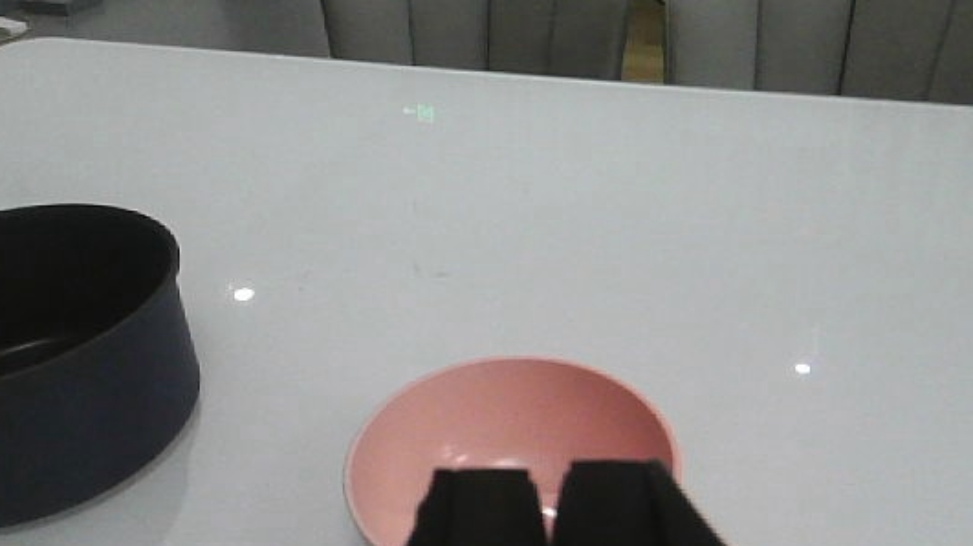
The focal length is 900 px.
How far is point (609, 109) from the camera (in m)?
0.846
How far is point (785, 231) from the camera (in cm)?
64.0
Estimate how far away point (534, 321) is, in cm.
55.2
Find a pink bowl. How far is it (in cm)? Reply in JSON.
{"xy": [497, 416], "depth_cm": 42.0}
